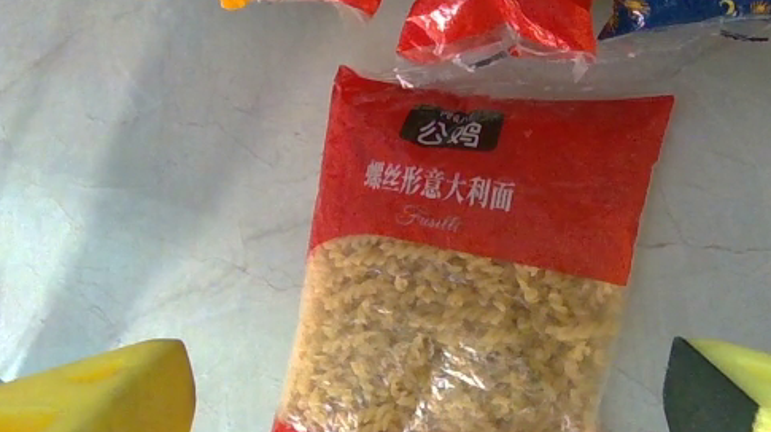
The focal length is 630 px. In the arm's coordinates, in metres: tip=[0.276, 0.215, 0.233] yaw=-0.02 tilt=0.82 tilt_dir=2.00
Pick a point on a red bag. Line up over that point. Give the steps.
Red bag: at (479, 218)
Going straight down, the gripper lands at: (625, 324)
Offset right in the image ≈ -0.055 m
Offset up in the image ≈ 0.047 m
Image right, in the arm's axes = (cos(yaw), sin(yaw)) = (cos(-0.02), sin(-0.02)) = (1.000, -0.020)
Image up, in the arm's axes = (-sin(yaw), cos(yaw)) = (0.020, 1.000)
Move = offset right × image right + offset up × image up = -0.055 × (1.000, -0.020) + 0.047 × (0.020, 1.000) = (-0.054, 0.048) m
New position = tip + move = (0.276, 0.215) + (-0.054, 0.048) = (0.222, 0.263) m
Length of the move = √((-0.054)² + 0.048²) = 0.072 m
Already lined up (within 0.02 m)? 0.072 ≥ 0.02, so no
